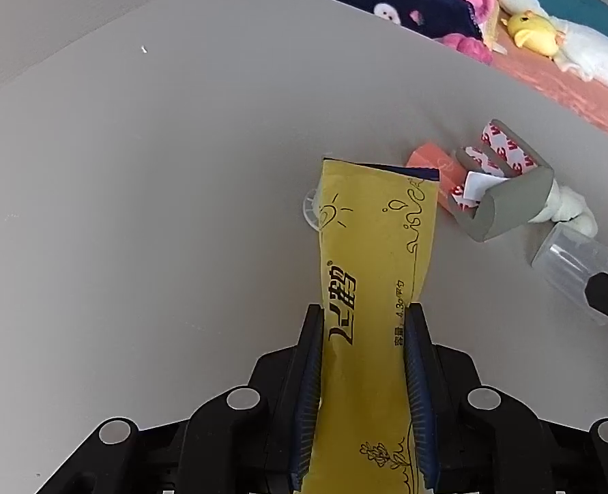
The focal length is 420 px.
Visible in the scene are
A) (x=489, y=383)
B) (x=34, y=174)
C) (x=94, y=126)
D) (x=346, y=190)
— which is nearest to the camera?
(x=346, y=190)

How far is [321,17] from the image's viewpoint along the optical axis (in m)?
0.354

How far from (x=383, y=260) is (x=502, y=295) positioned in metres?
0.113

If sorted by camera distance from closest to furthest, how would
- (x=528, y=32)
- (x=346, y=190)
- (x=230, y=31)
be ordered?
(x=346, y=190)
(x=230, y=31)
(x=528, y=32)

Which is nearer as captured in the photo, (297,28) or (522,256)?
(522,256)

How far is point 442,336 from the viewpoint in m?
0.185

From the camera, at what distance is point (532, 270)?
21.8cm

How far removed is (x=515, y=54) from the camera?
1.105 metres

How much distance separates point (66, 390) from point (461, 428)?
14.4 cm

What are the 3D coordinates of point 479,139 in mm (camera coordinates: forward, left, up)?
(283, -127, 79)

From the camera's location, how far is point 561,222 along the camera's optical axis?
0.215 metres

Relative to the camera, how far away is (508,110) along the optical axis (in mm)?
318

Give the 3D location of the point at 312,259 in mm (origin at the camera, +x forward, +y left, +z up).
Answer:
(198, -4, -6)

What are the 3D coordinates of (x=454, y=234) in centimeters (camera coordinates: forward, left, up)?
(22.2, -8.3, 0.7)

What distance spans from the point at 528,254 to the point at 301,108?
16.9cm

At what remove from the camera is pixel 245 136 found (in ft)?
0.783

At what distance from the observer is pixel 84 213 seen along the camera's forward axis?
0.188 meters

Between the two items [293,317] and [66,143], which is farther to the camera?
[66,143]

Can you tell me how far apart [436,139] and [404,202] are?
15.6cm

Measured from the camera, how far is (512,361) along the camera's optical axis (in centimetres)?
18.2

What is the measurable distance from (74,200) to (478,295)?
0.696 ft

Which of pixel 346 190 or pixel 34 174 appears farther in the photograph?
pixel 34 174

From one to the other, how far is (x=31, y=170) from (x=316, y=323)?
7.42 inches
